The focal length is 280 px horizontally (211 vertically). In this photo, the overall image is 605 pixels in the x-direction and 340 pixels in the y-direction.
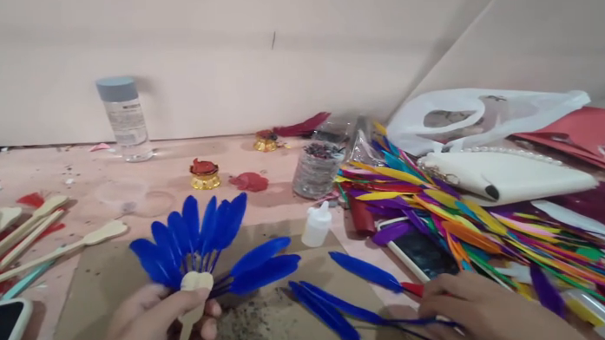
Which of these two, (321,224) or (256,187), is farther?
(256,187)

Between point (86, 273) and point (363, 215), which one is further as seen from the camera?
point (363, 215)

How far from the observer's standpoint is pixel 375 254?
0.40 meters

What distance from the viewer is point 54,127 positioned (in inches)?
19.03

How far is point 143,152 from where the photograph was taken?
0.51 m

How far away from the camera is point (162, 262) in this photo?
0.885 ft

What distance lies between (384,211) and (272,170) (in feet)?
0.69

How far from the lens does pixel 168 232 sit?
294mm

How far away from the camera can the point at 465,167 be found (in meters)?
0.51

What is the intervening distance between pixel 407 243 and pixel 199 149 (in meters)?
0.43

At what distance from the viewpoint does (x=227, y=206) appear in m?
0.33

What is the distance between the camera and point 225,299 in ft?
1.02

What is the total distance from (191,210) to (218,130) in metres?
0.35

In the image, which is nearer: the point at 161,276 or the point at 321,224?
the point at 161,276

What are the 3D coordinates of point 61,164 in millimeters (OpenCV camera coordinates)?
(-447, -10, 458)

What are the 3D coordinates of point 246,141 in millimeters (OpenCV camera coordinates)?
(-131, -89, 628)

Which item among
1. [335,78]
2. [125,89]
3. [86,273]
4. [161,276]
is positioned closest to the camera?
[161,276]

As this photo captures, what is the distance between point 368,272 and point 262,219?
15.9 centimetres

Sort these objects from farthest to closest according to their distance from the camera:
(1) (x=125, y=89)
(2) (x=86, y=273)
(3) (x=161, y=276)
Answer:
(1) (x=125, y=89) > (2) (x=86, y=273) > (3) (x=161, y=276)

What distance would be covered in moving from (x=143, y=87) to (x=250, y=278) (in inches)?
18.45

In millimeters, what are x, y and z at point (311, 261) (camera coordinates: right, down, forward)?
(8, 149, 369)

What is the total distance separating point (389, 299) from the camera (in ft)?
1.15

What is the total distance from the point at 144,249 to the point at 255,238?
14.2 centimetres
